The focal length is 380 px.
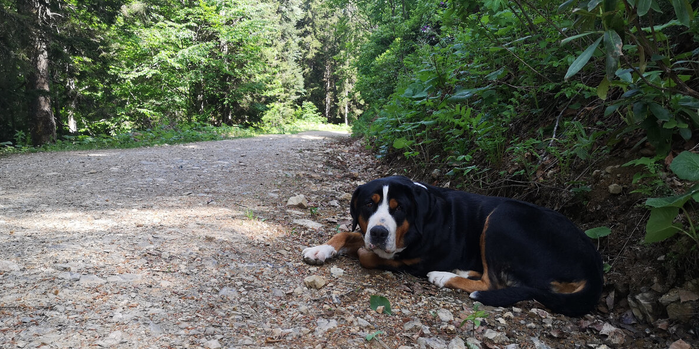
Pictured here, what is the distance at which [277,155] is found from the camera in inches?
338

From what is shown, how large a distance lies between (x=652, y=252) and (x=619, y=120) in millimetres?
1581

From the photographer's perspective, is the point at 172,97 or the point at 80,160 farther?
the point at 172,97

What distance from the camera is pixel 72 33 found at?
45.1ft

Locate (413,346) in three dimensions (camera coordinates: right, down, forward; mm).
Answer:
(383, 1023, 2246)

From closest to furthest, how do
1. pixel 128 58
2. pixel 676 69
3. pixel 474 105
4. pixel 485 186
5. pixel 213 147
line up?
pixel 676 69
pixel 485 186
pixel 474 105
pixel 213 147
pixel 128 58

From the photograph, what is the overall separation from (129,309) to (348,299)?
55.0 inches

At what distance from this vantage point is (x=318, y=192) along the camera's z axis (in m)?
5.64

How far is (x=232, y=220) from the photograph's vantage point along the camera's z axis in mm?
3991

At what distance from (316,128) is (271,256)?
94.3 feet

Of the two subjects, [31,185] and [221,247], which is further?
[31,185]

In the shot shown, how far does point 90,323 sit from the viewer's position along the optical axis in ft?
6.52

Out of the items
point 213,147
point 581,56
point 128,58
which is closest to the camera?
point 581,56

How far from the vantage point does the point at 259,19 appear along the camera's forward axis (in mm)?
23774

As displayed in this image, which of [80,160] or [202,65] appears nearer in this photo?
[80,160]

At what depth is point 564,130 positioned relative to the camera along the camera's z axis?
14.4 feet

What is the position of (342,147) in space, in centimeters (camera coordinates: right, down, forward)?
(-22, -82, 1161)

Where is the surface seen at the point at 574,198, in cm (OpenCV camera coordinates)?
(220, 24, 370)

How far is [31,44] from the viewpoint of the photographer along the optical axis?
11.4 meters

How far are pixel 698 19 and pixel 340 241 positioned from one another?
3611 millimetres

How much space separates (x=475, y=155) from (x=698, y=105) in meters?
2.93

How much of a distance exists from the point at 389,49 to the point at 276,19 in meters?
24.4

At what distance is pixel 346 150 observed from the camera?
1087 centimetres
